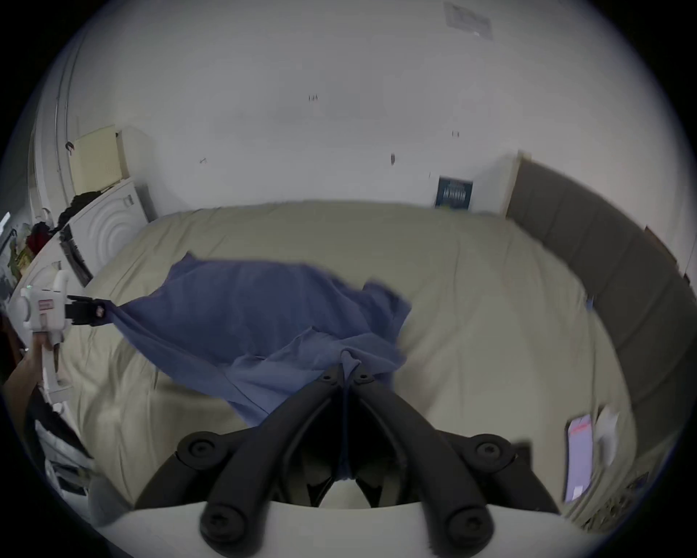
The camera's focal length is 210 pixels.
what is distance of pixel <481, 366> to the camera 271 mm.
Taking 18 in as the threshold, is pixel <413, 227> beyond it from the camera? Yes.
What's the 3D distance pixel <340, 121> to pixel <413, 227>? 555 mm.
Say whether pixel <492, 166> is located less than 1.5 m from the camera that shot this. Yes.
